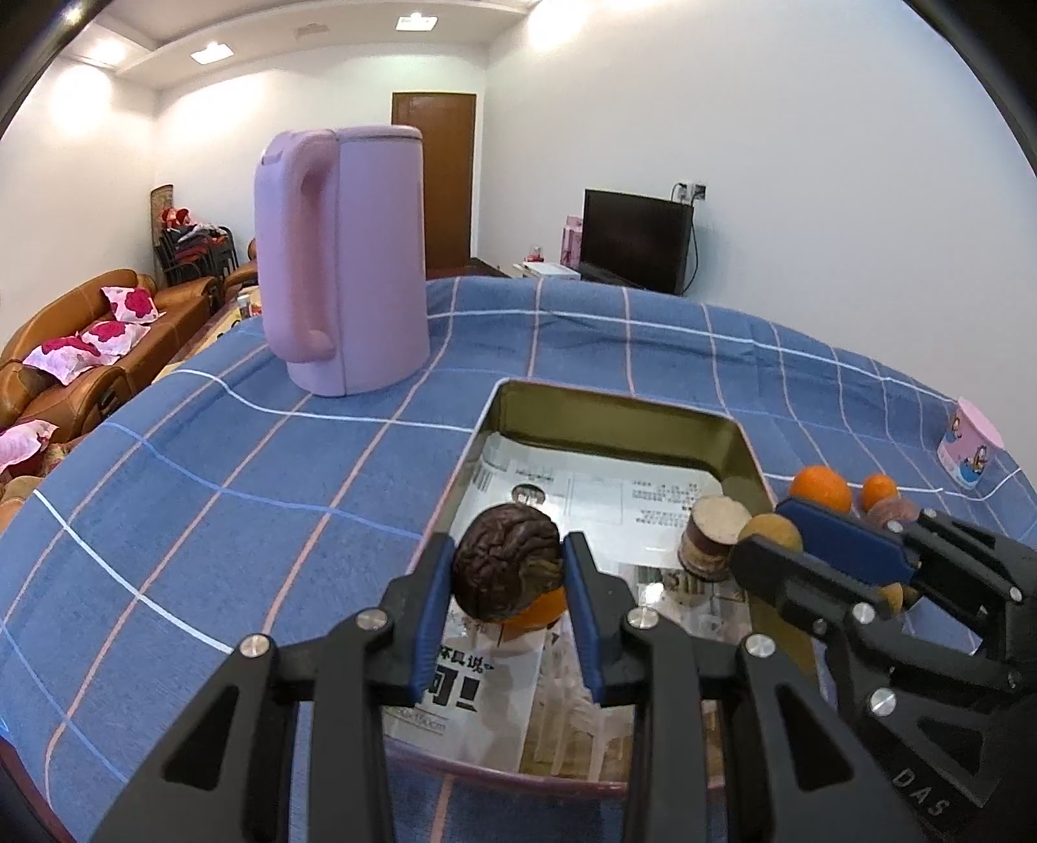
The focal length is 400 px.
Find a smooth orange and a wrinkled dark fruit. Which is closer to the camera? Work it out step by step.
Smooth orange: at (818, 484), depth ≈ 19.1 cm
Wrinkled dark fruit: at (509, 551), depth ≈ 10.3 cm
Compare the depths: 10.3 < 19.1
Closer: wrinkled dark fruit
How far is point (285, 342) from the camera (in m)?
0.22
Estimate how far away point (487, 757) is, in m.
0.11
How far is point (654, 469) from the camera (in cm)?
23.8
